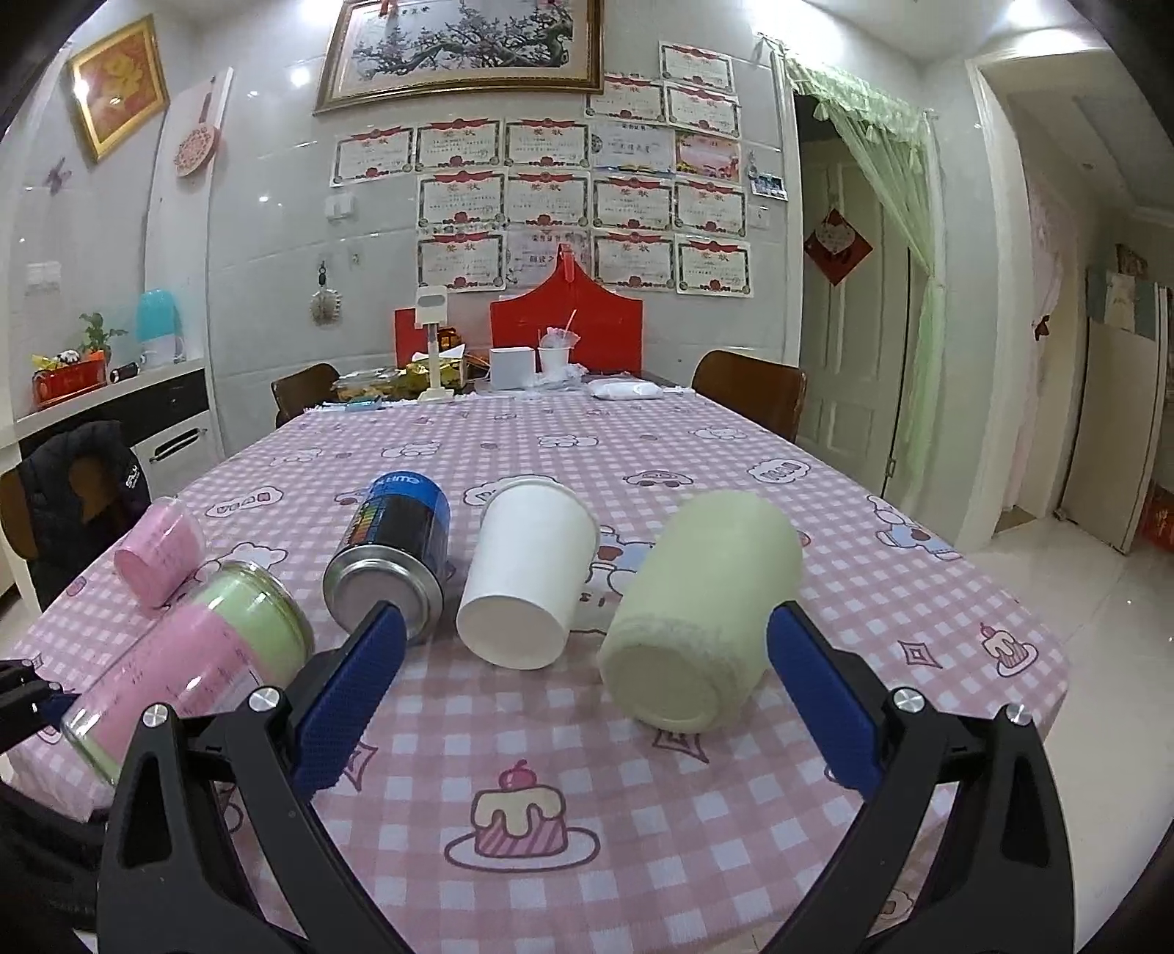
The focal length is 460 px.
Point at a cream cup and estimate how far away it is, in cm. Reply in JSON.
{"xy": [698, 610], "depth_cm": 15.5}
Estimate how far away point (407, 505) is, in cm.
24.9
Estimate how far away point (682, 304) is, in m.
1.363
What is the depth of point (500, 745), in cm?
16.6
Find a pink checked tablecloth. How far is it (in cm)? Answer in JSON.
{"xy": [661, 808], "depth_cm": 13.7}
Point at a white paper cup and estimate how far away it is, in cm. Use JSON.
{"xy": [525, 573], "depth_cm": 20.2}
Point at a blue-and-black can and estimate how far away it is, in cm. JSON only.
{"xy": [397, 551], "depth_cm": 20.2}
